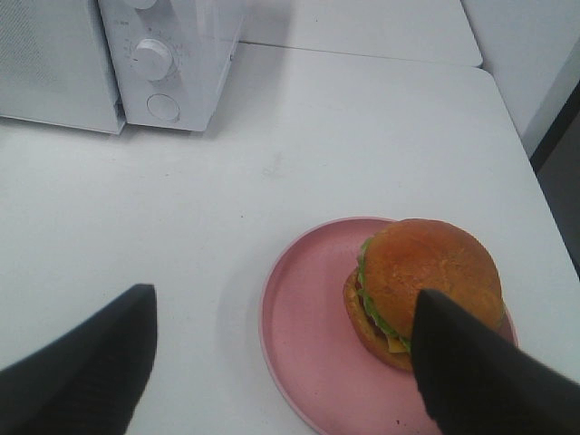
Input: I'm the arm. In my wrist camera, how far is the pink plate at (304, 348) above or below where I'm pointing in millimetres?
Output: Jog 168mm down.
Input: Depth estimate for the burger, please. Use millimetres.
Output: The burger sits about 313mm away.
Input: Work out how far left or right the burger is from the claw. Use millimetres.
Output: It's 94mm right.
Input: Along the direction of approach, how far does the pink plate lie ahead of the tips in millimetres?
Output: The pink plate is 196mm ahead.
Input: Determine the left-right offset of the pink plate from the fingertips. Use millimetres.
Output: Looks like 15mm right.
